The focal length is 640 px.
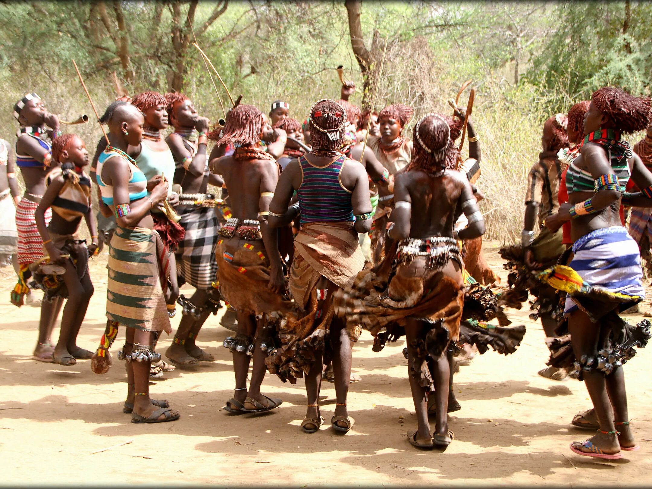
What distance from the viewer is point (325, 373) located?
550 cm

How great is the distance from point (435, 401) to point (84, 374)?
10.9 ft

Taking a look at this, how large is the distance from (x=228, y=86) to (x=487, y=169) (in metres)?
7.03

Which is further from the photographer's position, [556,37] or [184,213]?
[556,37]

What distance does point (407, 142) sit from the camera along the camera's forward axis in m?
6.57

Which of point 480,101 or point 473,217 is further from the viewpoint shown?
point 480,101

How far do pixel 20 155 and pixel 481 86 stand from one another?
34.1 ft

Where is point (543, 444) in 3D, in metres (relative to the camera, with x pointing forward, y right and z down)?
(4.01, 1.38, 1.27)

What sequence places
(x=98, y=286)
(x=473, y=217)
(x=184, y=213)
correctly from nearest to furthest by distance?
(x=473, y=217) → (x=184, y=213) → (x=98, y=286)

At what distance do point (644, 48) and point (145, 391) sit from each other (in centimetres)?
1216

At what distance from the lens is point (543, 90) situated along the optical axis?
12.5 meters

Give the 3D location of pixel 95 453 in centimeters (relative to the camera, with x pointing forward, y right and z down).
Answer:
(397, -142, 129)

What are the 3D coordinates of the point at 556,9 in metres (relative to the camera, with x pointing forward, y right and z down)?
(14.99, 5.46, -5.57)

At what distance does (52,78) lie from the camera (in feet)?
46.3

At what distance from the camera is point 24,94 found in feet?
47.8

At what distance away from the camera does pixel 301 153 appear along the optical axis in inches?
262

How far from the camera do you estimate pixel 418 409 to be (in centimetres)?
400

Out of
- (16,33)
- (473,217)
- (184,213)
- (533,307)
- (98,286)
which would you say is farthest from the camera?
(16,33)

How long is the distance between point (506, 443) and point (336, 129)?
2.33 metres

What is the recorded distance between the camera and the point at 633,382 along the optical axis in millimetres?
5173

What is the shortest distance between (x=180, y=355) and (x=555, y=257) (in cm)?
347

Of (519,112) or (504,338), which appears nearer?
(504,338)

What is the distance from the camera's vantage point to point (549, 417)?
453 centimetres
